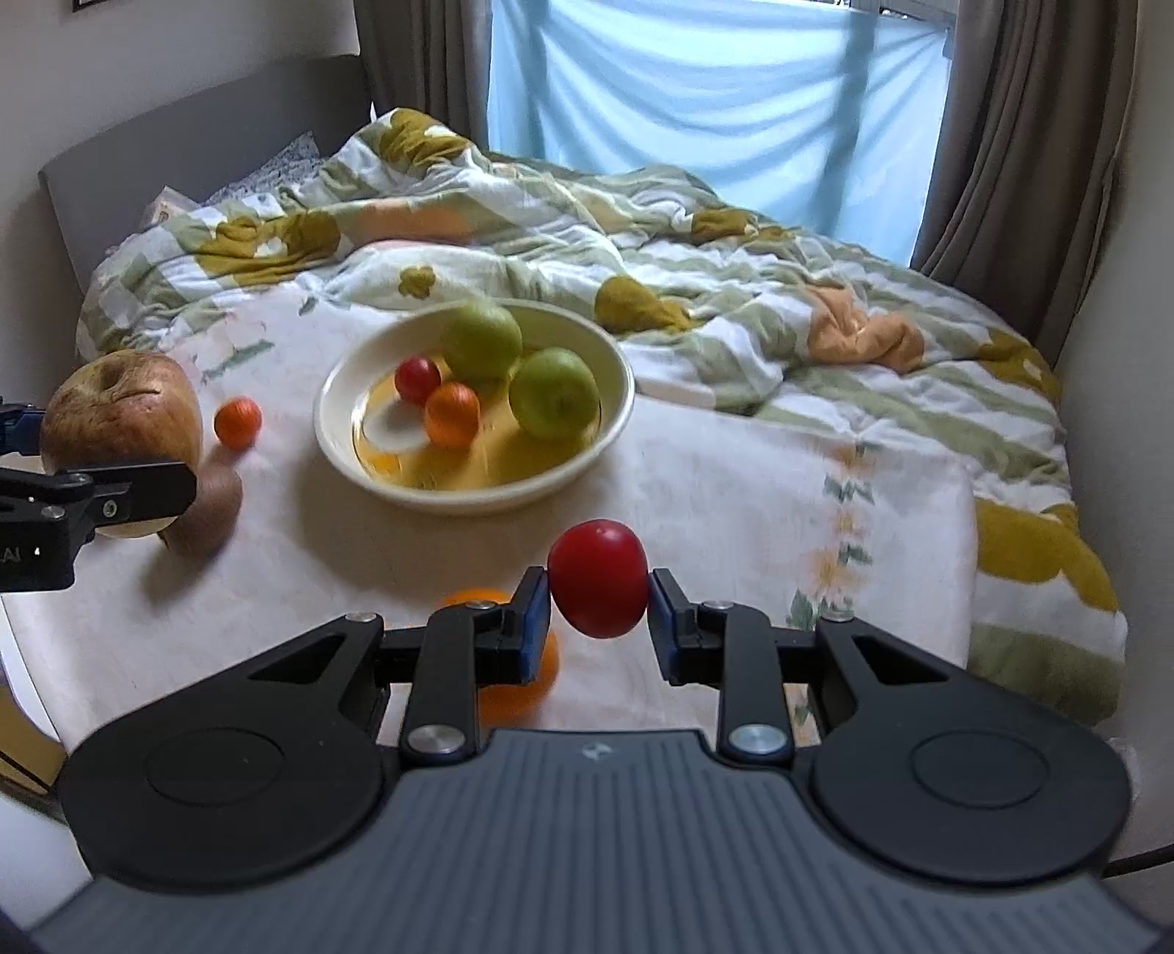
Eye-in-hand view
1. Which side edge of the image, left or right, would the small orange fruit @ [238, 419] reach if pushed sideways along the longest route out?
Right
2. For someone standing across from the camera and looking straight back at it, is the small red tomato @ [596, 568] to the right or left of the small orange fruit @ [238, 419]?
Left
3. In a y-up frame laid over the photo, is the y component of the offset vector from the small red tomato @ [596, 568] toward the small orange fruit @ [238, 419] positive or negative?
Positive
